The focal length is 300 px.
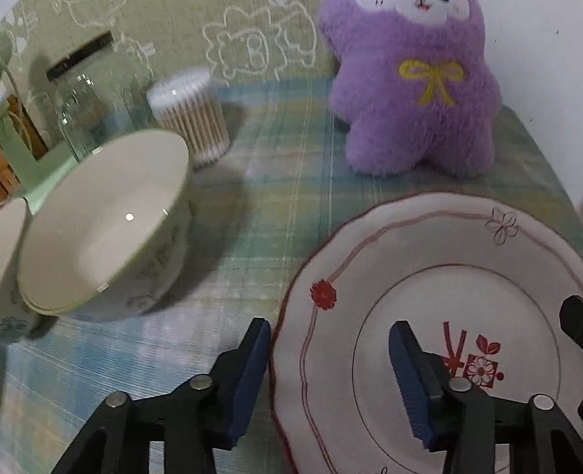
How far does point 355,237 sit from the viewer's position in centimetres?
13.9

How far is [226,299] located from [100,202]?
11.0 centimetres

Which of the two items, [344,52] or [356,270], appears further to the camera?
[344,52]

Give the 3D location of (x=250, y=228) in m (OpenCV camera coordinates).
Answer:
(-0.027, -0.006, 0.194)

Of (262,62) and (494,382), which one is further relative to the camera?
(262,62)

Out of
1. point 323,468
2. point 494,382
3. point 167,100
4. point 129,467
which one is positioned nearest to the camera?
point 129,467

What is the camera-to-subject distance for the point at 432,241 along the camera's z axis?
0.143 metres

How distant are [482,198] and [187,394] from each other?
166 mm

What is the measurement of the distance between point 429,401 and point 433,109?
0.167 metres

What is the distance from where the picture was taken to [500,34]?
204 millimetres

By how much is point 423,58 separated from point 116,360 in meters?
0.269

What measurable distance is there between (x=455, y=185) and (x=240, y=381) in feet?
0.626

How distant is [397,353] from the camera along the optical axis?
0.098 meters

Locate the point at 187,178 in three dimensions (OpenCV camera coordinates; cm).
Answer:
(-4.7, -2.6, 12.8)

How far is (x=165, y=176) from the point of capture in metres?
0.156

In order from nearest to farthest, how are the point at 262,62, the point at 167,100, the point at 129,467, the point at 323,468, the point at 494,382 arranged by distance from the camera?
the point at 129,467 → the point at 323,468 → the point at 494,382 → the point at 167,100 → the point at 262,62

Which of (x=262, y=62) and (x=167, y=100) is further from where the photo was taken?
(x=262, y=62)

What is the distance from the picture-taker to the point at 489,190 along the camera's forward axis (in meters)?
0.183

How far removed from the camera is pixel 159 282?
13.1 centimetres

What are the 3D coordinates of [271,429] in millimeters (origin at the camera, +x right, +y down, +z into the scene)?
(-12, 90, 119)

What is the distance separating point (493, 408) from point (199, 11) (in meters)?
0.379

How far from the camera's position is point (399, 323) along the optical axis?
0.105 m

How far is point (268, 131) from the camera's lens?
0.860 feet
